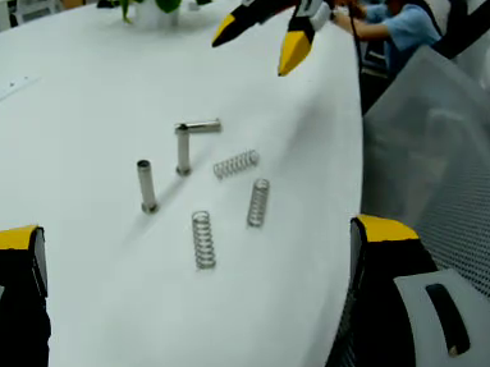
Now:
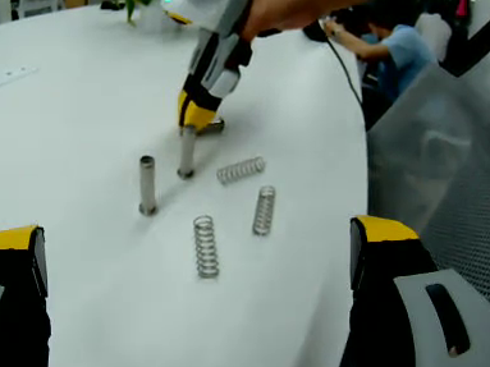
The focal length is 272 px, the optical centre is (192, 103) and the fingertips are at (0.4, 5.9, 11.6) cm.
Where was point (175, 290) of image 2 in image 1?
[175, 283]
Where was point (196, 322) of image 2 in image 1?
[195, 311]
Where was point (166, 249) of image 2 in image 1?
[166, 245]
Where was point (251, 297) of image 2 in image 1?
[246, 285]
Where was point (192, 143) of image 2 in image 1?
[187, 141]
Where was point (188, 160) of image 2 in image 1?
[185, 158]
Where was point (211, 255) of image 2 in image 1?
[208, 247]
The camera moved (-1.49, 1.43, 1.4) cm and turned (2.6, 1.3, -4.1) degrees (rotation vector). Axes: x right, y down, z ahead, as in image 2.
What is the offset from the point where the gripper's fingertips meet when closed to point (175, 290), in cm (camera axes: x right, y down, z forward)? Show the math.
In image 1: (175, 283)
Lens distortion: too large to triangulate
Depth by eye ≈ 15.9 cm
Right of the camera ≈ -1.2 cm
Down from the camera ≈ 13.3 cm
Offset = (right, down, depth) − fingertips = (-1.2, 13.3, 15.9) − (0.4, 5.9, 11.6) = (-1.6, 7.4, 4.3) cm
Between the fingers? no
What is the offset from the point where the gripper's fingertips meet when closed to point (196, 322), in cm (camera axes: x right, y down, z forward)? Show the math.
In image 1: (195, 311)
Lens distortion: too large to triangulate
Depth by eye ≈ 13.7 cm
Right of the camera ≈ 0.3 cm
Down from the camera ≈ 14.6 cm
Offset = (right, down, depth) − fingertips = (0.3, 14.6, 13.7) − (0.4, 5.9, 11.6) = (-0.1, 8.7, 2.1) cm
Between the fingers? no
